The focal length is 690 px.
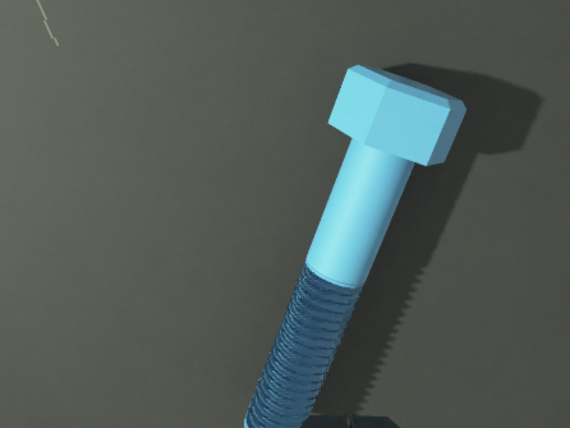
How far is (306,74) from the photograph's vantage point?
0.169 metres

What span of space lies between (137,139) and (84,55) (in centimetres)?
2.4

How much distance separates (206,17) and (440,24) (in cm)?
5.5

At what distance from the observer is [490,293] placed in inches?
7.38

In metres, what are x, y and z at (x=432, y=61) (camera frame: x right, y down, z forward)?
(0.035, -0.037, 0.168)

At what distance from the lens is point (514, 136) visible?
174 mm

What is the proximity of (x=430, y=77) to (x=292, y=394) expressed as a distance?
8.5 cm

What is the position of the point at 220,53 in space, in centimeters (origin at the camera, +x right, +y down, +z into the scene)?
(-1.6, -3.9, 16.7)

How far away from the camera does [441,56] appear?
16.8 centimetres

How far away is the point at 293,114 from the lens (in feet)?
0.564

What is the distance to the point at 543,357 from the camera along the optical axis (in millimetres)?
194

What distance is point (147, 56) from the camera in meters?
0.167

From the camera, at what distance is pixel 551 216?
0.181 metres

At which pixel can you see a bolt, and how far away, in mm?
(349, 235), 161 mm
